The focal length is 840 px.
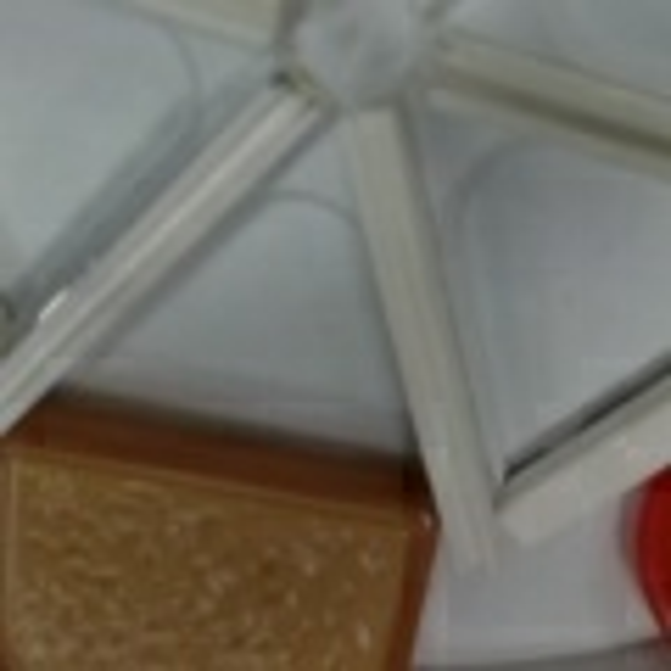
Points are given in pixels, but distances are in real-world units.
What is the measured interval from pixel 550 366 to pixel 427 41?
0.061 m

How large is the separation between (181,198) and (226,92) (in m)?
0.017

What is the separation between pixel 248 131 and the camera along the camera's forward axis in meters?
0.116

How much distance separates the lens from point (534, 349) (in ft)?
0.475

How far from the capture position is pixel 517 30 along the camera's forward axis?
4.55 inches

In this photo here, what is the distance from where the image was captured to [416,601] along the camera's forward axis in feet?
0.516

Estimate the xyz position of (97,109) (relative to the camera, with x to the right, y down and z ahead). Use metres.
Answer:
(-0.041, -0.040, 0.134)

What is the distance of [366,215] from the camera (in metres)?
0.117

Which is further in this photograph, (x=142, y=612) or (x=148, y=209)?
(x=142, y=612)

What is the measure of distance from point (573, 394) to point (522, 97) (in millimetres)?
57

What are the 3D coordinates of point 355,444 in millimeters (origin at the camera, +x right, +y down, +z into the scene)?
(-1, 16, 159)

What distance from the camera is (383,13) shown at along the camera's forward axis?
0.353ft

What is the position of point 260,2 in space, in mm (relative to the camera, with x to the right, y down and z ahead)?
(-13, -45, 108)

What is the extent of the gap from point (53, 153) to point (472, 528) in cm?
9.2

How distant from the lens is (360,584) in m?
0.156

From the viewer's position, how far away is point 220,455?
156 millimetres

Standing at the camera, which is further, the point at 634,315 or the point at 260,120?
the point at 634,315

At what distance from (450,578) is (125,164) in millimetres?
100

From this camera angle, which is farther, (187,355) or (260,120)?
(187,355)

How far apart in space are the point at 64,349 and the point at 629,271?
9.1 cm

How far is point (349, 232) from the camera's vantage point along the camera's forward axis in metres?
0.140
